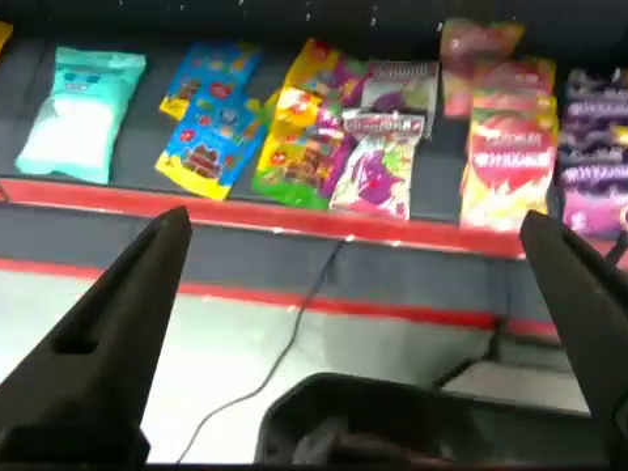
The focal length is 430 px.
Check whether the spot at [568, 272] lies at a greater depth than the spot at [526, 321]. Answer: No.
Check whether the spot at [395, 68] lies at a greater depth than the spot at [395, 253]. Answer: No.
Check whether the spot at [39, 278] lies at a greater depth than the spot at [310, 32]. Answer: Yes.
How far back from the lens is the spot at [563, 170]? Answer in inches. A rough figure will do. Answer: ~22 in.
